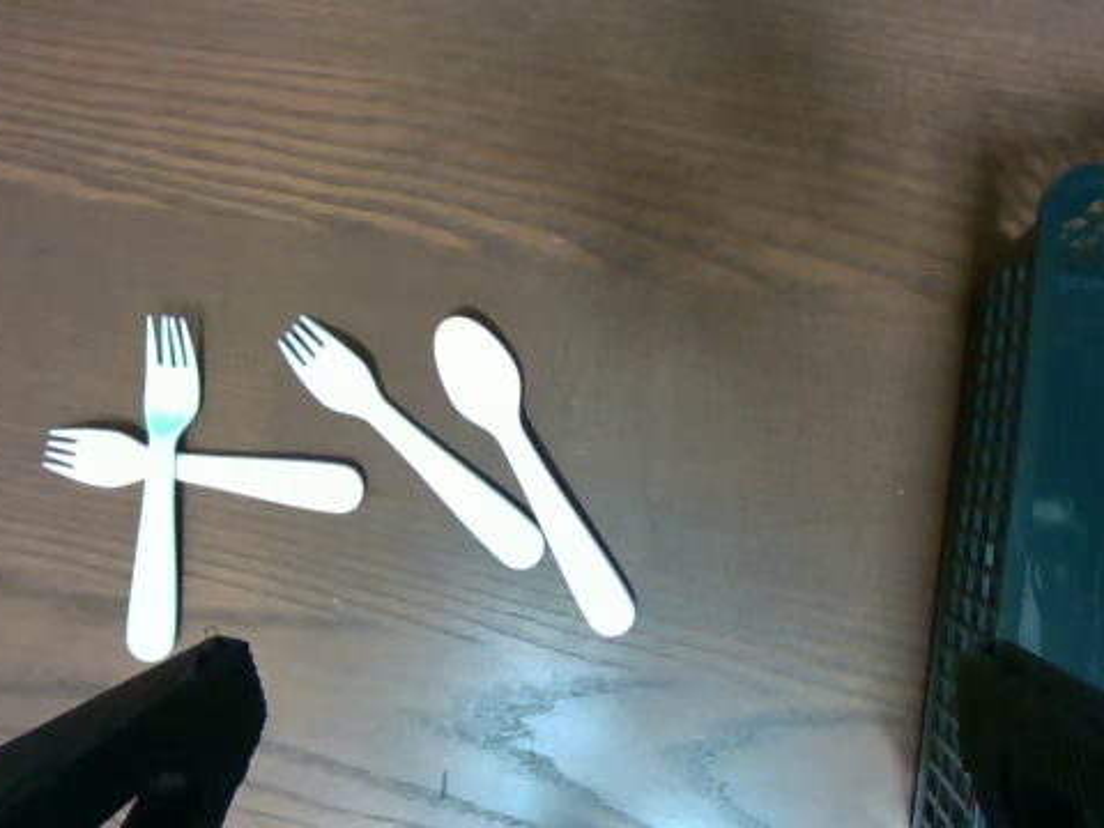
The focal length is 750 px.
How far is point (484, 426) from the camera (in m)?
0.348
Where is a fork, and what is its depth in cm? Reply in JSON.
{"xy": [173, 389], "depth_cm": 35.3}
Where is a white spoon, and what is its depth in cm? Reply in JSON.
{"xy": [477, 366], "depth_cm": 34.5}
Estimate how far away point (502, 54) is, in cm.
36.0
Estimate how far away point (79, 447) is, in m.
0.354
